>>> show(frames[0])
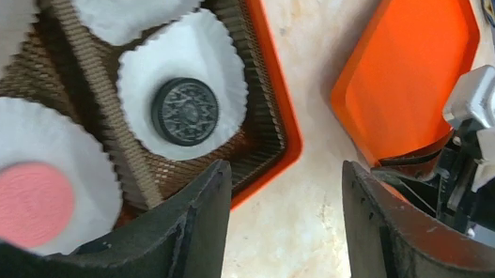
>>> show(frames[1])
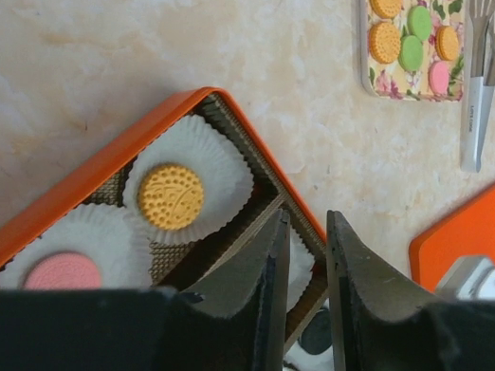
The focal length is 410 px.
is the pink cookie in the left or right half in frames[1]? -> left
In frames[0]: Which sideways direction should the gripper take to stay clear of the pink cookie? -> right
